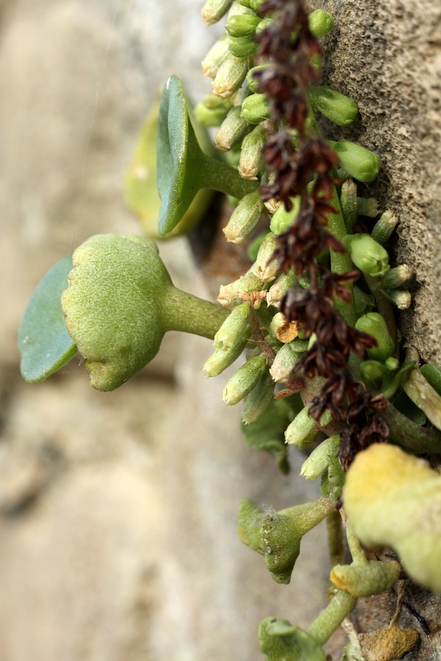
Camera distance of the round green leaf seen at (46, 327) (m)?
Maybe 0.194 m.
